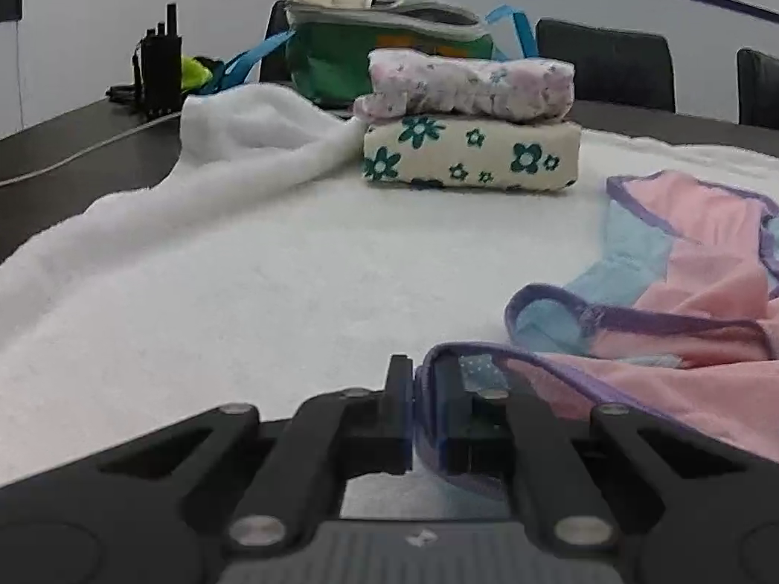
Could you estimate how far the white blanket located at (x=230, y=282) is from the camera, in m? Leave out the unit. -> 0.279
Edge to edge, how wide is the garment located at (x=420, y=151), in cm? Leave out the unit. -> 5.5
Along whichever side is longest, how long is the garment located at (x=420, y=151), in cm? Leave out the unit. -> 17.2
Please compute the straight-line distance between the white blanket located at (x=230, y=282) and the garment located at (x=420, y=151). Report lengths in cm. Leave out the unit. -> 20.2
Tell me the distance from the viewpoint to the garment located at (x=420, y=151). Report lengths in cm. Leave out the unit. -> 42.9
